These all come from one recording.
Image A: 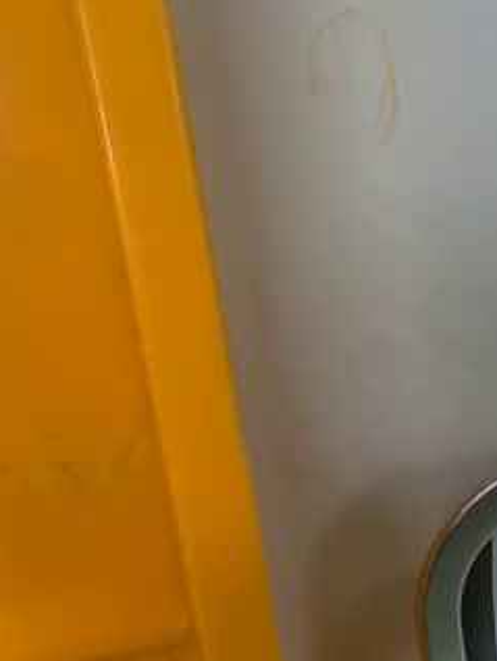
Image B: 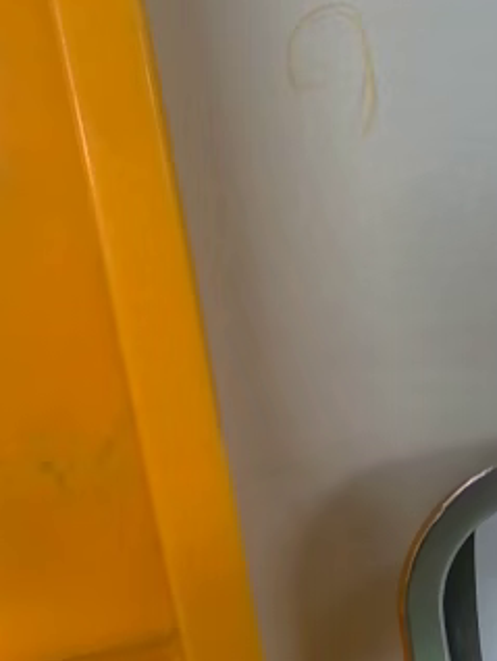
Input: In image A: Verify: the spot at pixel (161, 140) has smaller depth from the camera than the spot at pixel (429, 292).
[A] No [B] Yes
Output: B
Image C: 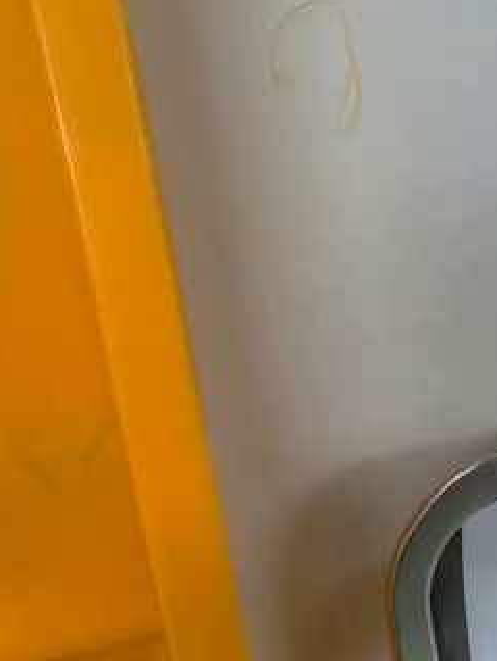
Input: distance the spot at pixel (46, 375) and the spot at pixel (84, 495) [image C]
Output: 4cm
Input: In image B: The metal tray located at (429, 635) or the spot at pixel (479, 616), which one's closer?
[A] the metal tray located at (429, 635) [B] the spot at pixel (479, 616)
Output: A
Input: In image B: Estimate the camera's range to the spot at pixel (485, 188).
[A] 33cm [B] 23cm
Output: B
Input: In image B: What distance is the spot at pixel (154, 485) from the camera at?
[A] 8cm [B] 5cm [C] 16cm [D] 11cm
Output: C
